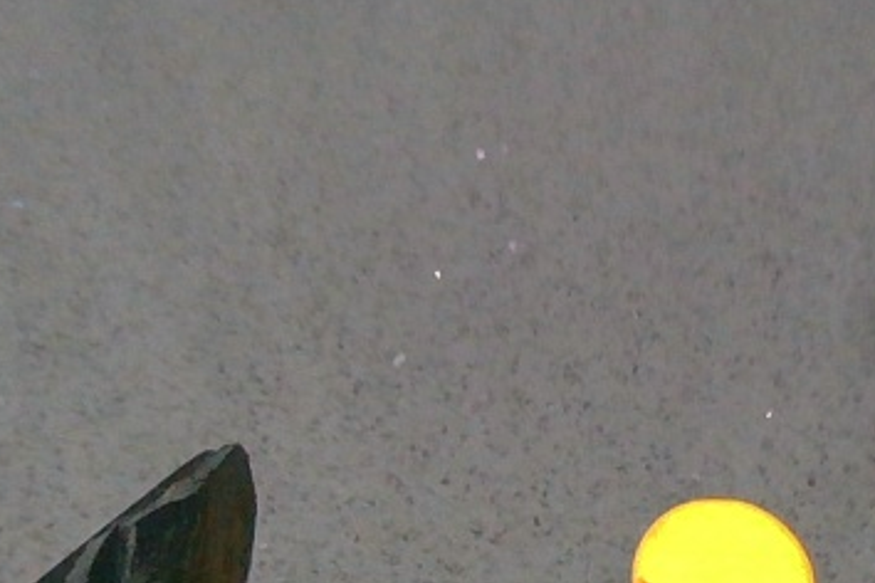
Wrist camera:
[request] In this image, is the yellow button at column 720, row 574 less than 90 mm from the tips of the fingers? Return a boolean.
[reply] False
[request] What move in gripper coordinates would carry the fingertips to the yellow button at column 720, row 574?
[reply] Right 26 mm, down 90 mm and forward 68 mm
